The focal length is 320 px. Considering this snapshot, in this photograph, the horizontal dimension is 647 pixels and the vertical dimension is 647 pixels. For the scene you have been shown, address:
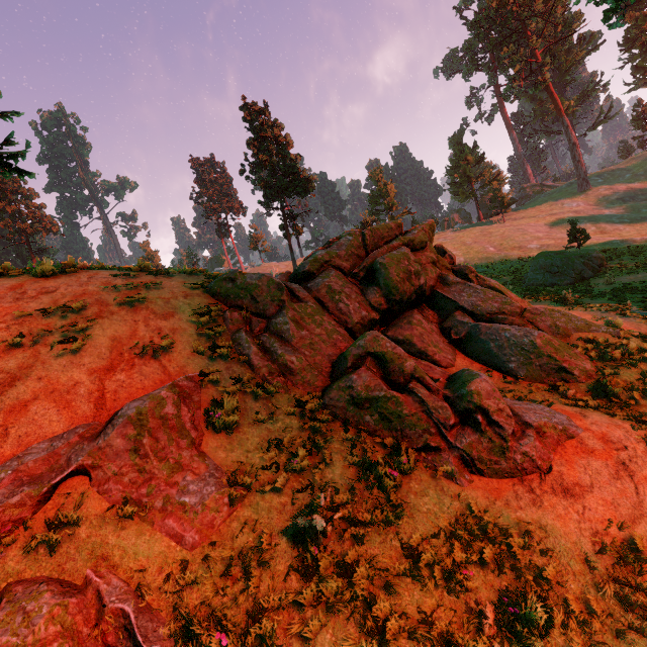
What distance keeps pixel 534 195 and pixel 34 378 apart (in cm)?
7565

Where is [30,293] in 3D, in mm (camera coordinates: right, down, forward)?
(-6584, -671, 7277)

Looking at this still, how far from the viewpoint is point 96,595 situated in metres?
4.03

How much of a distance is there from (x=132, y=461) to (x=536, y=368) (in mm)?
9592

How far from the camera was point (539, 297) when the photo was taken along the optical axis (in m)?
20.2

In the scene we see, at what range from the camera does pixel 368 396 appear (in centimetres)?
676

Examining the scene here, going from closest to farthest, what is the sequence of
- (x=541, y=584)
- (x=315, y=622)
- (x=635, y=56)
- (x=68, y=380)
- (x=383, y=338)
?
(x=315, y=622)
(x=541, y=584)
(x=68, y=380)
(x=383, y=338)
(x=635, y=56)

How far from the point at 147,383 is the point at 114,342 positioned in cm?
125

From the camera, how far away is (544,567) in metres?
4.88

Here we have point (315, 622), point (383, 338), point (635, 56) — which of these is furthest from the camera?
point (635, 56)

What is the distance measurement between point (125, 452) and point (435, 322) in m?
9.79

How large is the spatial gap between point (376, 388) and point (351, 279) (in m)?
4.63

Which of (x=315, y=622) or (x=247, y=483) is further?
(x=247, y=483)

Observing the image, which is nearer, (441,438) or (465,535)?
(465,535)

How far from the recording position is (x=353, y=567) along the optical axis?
4.64 meters

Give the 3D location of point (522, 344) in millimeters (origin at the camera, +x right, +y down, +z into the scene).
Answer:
(5565, 581, 9062)

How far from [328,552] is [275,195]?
4272 centimetres

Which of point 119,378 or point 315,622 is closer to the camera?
point 315,622

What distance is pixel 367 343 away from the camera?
296 inches

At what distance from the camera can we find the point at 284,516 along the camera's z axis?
16.9 feet

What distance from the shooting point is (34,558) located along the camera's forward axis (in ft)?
13.7

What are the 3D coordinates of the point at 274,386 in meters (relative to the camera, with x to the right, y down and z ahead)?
(-1.08, 1.39, 7.09)

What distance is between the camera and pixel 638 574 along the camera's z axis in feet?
15.2
